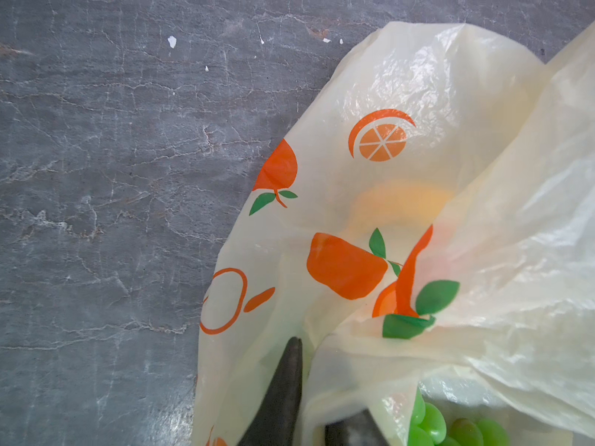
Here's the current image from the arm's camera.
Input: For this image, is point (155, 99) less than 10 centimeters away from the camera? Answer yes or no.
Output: No
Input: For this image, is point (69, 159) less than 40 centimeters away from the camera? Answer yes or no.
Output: Yes
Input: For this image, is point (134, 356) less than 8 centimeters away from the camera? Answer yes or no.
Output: No
